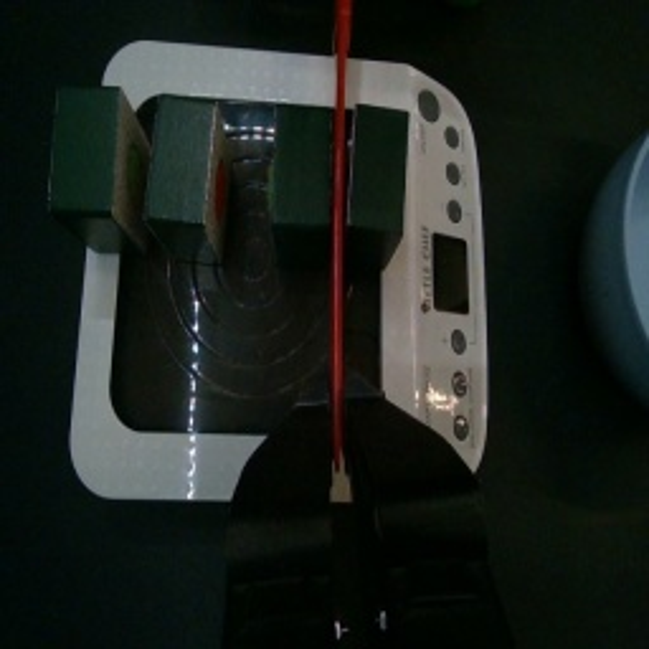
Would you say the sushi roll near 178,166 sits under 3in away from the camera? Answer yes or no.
No

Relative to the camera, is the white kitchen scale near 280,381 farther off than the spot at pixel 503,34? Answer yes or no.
No

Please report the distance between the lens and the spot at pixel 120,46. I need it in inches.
8.3in

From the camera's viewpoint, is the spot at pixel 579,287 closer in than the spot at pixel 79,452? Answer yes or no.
No

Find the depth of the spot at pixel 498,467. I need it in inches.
8.1in

